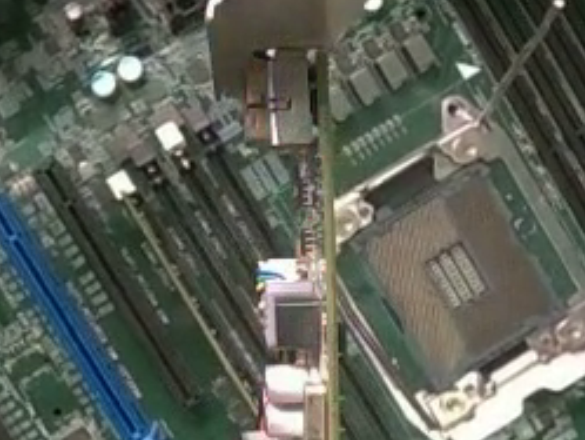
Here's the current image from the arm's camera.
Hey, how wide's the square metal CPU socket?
about 4.7 cm
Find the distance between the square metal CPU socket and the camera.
about 30.4 cm
